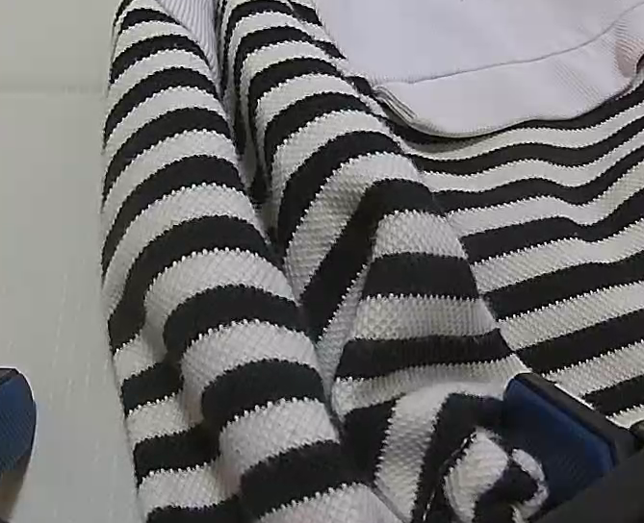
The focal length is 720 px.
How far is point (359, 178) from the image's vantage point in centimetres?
15.6

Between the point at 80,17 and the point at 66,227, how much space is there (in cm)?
9.5

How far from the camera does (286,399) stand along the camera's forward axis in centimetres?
12.5

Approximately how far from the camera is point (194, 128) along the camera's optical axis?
162 mm

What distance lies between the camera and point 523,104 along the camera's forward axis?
0.691ft

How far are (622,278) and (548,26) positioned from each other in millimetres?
110

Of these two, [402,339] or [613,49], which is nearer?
[402,339]

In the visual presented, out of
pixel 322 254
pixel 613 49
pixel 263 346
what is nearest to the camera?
pixel 263 346

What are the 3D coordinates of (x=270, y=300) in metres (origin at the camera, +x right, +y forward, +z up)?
(-0.010, 0.137, -0.007)

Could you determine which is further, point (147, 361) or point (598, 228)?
point (598, 228)

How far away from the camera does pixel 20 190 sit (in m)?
0.188

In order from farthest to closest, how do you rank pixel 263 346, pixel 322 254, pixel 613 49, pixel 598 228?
pixel 613 49
pixel 598 228
pixel 322 254
pixel 263 346

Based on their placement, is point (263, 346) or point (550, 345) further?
point (550, 345)

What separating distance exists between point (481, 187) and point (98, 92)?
0.120 meters

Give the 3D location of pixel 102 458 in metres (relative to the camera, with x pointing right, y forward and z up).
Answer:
(-0.047, 0.149, -0.044)

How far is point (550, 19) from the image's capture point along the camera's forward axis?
9.57 inches

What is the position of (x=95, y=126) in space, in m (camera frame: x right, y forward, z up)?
(-0.068, 0.205, 0.040)

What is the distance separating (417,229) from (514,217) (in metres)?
0.047

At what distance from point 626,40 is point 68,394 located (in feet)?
0.684

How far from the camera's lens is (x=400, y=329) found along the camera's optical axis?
0.146 metres

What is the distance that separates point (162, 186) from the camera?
0.153 metres

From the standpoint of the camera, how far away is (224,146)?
0.161m

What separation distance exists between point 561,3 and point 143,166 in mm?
180
